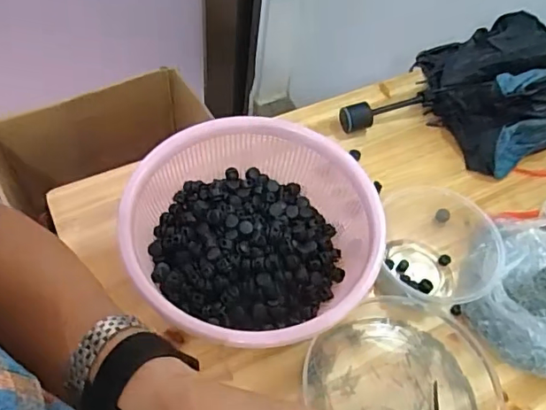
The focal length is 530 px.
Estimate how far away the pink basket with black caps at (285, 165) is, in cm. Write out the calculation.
Edge pixels: (117, 232), (386, 232)
Real span ≈ 31.7 cm
Apparent span = 386 − 117 = 269 px
Depth = focal length × real span / apparent span = 530 × 31.7 / 269 = 62.5 cm
